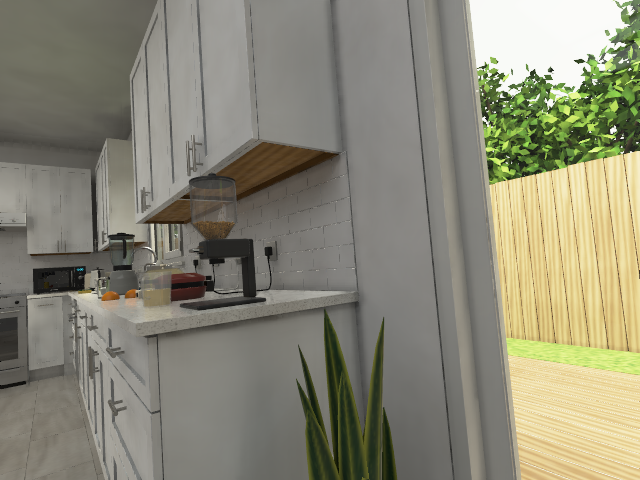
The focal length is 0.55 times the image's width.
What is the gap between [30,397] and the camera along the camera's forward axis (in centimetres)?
330.9

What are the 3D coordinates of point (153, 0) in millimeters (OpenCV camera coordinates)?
(-1049, -1508, 2279)

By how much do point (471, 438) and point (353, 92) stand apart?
3.378ft

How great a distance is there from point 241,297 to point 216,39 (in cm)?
87.7

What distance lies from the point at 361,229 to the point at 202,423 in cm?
68.5

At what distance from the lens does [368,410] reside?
758mm

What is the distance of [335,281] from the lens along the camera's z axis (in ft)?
4.08

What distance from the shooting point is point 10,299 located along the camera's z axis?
3712 millimetres

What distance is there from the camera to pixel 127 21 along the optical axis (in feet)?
8.03

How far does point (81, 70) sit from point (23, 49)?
384 mm

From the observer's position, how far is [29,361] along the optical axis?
375.4 centimetres

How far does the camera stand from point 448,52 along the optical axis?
3.142 ft

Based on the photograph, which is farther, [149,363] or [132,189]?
[132,189]

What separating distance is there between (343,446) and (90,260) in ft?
16.25

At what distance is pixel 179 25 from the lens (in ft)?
5.17

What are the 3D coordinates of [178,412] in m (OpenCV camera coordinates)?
(-0.323, 0.394, 0.827)

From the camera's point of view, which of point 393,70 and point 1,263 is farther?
point 1,263

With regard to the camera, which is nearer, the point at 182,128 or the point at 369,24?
the point at 369,24

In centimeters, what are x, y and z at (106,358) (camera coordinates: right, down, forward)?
(-85.0, 47.2, 144.0)

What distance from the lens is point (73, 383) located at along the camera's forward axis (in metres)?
3.66

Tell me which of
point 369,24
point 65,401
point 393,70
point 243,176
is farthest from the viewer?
point 65,401

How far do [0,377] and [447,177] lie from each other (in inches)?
184.27

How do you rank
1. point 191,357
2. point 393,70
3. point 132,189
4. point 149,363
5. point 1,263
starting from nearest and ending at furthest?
point 149,363
point 191,357
point 393,70
point 132,189
point 1,263
